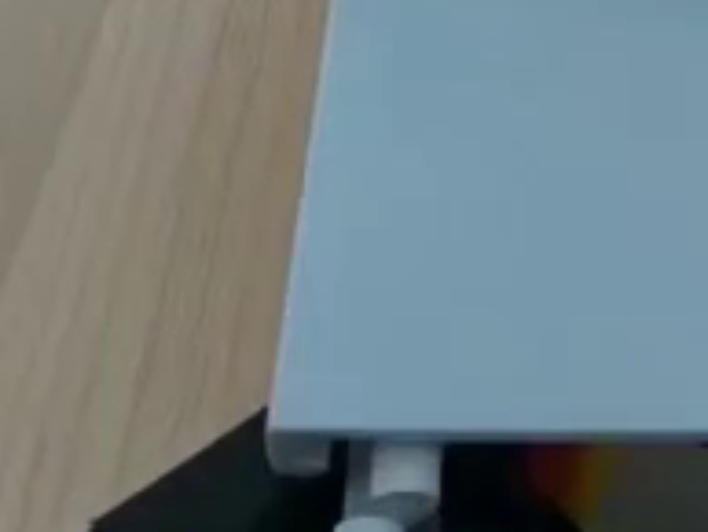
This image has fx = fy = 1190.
<question>With pixel (438, 431) as zero, what's the depth of pixel (93, 42) (inches)? Round it.</question>
<answer>approx. 4 inches</answer>
<question>What is the distance between the camera and pixel (662, 398) (inches)? Round it.</question>
<answer>approx. 3 inches</answer>
<question>what depth is pixel (148, 291) at
(Unit: inches) Round it.</question>
<answer>approx. 6 inches</answer>
<question>distance from camera to pixel (133, 155) (inches)? Round it.</question>
<answer>approx. 6 inches</answer>
<question>distance from camera to pixel (401, 332) (inches)? Round it.</question>
<answer>approx. 3 inches</answer>
<question>Where along the depth axis is pixel (401, 522), counting from the camera (inches)? Round it.</question>
<answer>approx. 3 inches</answer>
